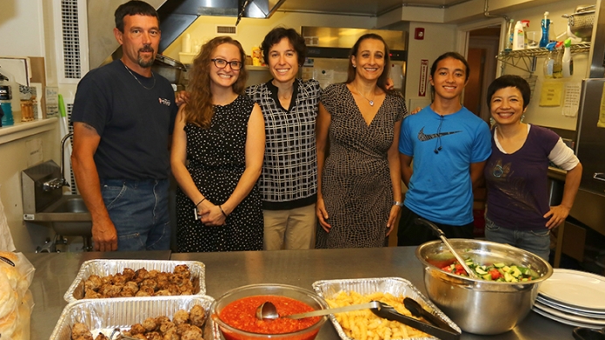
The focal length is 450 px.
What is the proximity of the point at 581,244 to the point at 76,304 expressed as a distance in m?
3.13

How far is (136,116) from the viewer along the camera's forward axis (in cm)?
201

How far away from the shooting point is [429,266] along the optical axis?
1.14 m

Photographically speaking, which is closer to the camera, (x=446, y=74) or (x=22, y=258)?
(x=22, y=258)

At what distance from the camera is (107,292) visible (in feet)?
3.87

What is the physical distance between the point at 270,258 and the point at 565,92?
11.0 ft

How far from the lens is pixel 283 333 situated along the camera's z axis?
94 cm

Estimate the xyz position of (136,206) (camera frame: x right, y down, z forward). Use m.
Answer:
(-0.75, 0.16, 2.03)

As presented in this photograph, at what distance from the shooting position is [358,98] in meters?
2.35

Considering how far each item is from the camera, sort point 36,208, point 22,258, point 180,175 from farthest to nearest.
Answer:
1. point 36,208
2. point 180,175
3. point 22,258

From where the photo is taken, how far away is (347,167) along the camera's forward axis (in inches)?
89.9

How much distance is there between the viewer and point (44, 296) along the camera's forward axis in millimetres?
1250

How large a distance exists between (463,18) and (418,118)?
3522 millimetres

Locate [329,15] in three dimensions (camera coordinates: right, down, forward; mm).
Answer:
(353, -2064, 6071)

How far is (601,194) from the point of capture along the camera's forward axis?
2.85 m

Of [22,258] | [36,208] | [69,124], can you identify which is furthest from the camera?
[69,124]

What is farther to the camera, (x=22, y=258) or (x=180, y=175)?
(x=180, y=175)

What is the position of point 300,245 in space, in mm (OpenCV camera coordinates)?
(-12, 393, 2357)

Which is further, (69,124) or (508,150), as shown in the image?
(69,124)

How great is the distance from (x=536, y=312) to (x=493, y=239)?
0.99 meters

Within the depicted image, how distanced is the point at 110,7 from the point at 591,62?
322 cm

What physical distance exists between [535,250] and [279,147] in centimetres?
129

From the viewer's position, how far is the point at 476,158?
2204 millimetres
